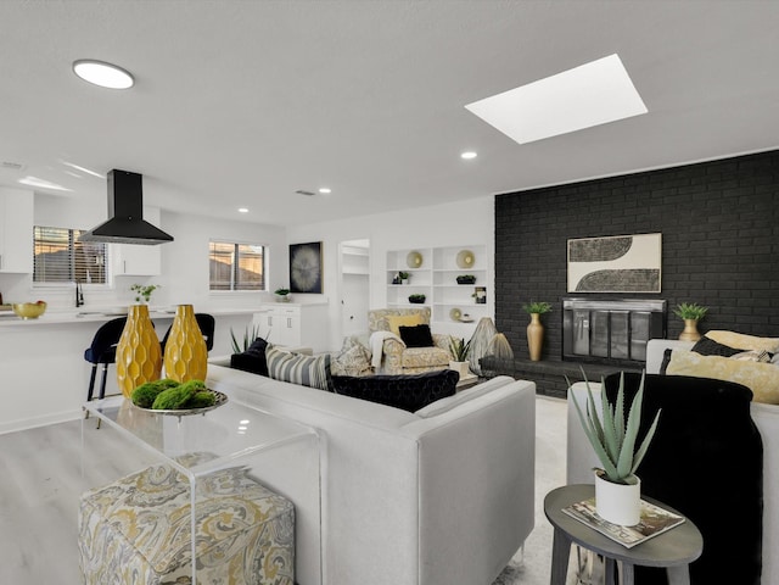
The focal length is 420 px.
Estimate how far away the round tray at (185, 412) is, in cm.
152.6
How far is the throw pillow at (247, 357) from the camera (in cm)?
214.8
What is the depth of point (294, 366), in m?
1.834
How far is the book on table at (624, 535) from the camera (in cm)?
111.6
